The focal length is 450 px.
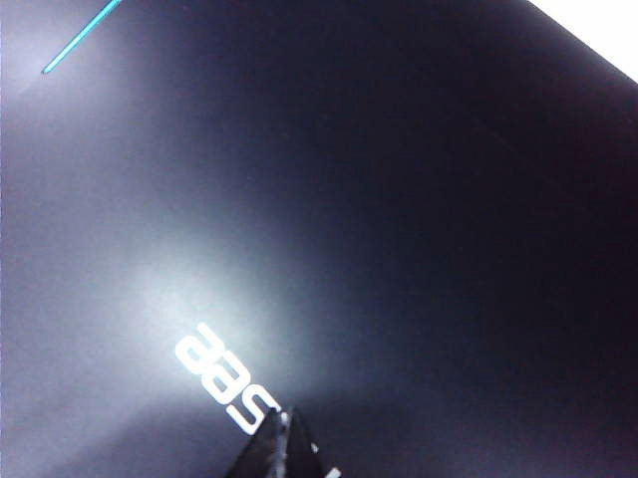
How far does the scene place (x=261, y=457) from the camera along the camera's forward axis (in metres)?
0.079
